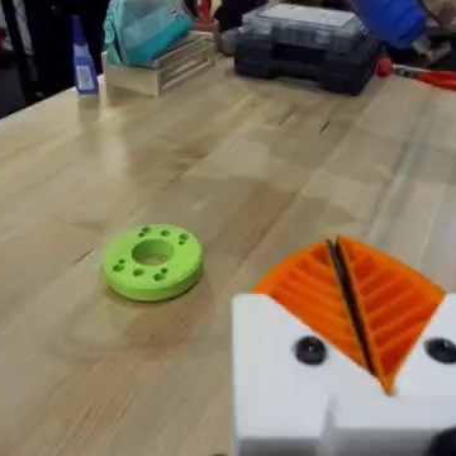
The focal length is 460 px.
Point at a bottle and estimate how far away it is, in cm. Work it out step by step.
Position in the image: (85, 76)
Edges: (83, 30), (87, 94)
Apparent size = √((87 − 83)² + (94 − 30)²) = 64 px
Actual size ≈ 9.7 cm
Distance = focal length × actual size / apparent size = 460 × 9.7 / 64 = 69.7 cm
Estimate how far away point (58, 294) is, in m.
0.400
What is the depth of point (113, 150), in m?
0.609
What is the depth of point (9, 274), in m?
0.419
